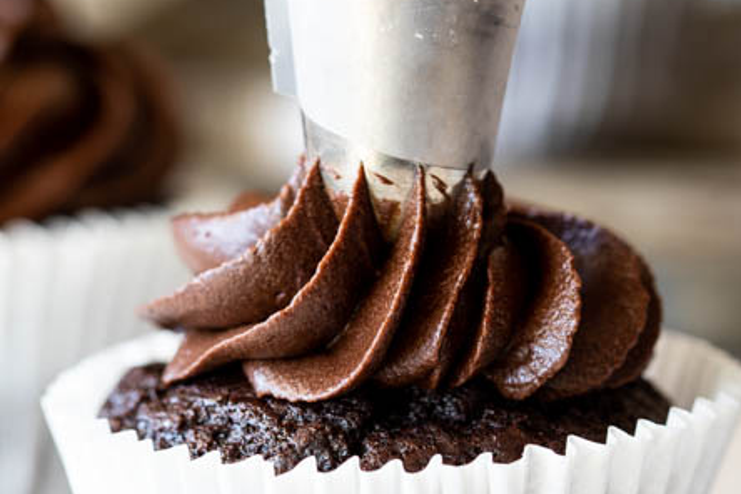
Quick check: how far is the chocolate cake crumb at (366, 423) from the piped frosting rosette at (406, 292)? 1.3 cm
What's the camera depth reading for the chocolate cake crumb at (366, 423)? 31.5 cm
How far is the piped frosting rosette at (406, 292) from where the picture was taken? 31.5 cm
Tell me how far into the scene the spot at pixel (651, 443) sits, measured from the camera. 31.7 cm
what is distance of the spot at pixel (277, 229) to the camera 32.1 cm
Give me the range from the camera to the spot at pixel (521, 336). 32.0 cm
